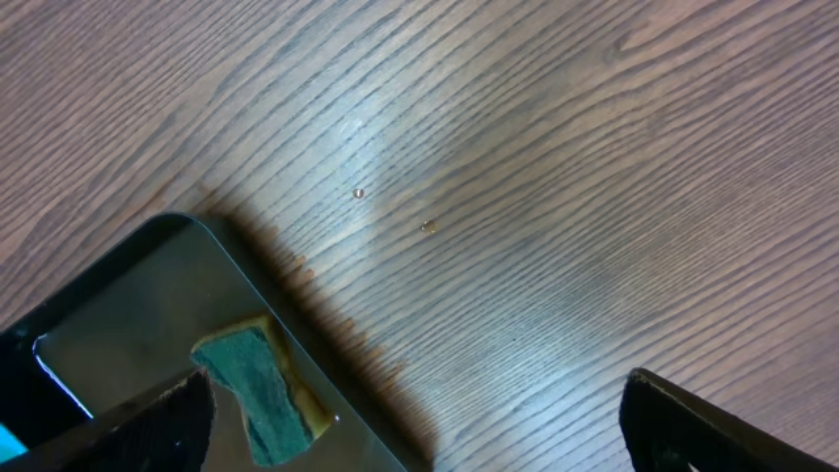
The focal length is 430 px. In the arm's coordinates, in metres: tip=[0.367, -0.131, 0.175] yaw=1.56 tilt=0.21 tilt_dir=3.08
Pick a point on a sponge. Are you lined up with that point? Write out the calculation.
Sponge: pixel (243, 353)
Going straight down, the gripper lands at: (413, 226)
Gap right in the picture ~ -0.103 m
Gap up in the picture ~ -0.073 m
Picture right, in the arm's axes = (cos(yaw), sin(yaw)) = (cos(1.56), sin(1.56)) = (0.011, 1.000)
Picture up, in the arm's axes = (-sin(yaw), cos(yaw)) = (-1.000, 0.011)
Move = gap right * picture right + gap up * picture up = -0.103 * (0.011, 1.000) + (-0.073) * (-1.000, 0.011) = (0.072, -0.104) m
Target = tip + move = (0.367, -0.131) + (0.072, -0.104) = (0.439, -0.235) m
Length of the move = sqrt(0.072**2 + (-0.104)**2) = 0.126 m
Lined up (within 0.02 m)? 0.126 >= 0.02, so no
